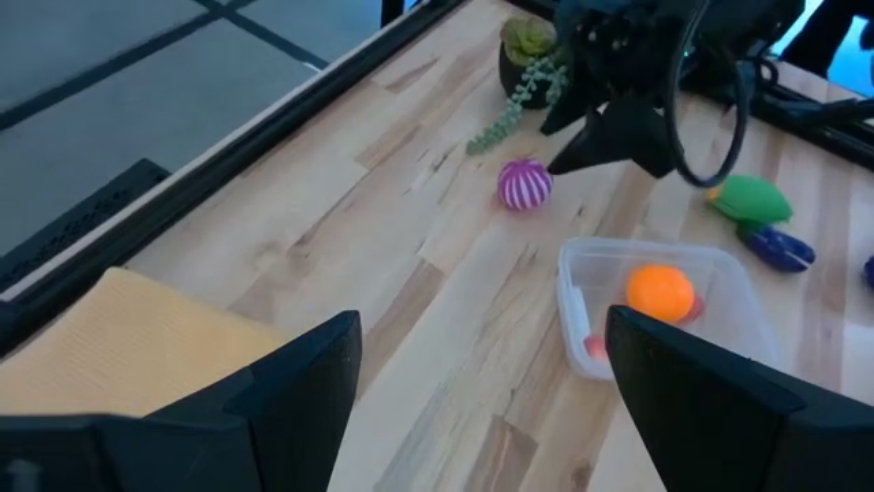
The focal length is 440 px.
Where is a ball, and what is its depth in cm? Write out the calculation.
Location: (523, 178)
Edge pixels: (497, 183), (552, 183)
Span in the image = 552 - 497 = 55 px
Physical span: about 5.3 cm
Distance from the camera = focal length * physical span / span in the image = 440 * 5.3 / 55 = 42.4 cm
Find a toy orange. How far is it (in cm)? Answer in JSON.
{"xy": [660, 291], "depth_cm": 37.3}
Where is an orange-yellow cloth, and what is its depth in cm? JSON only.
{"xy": [141, 346], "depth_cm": 29.8}
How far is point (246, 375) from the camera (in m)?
0.071
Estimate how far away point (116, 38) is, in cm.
181.1
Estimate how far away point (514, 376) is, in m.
0.361
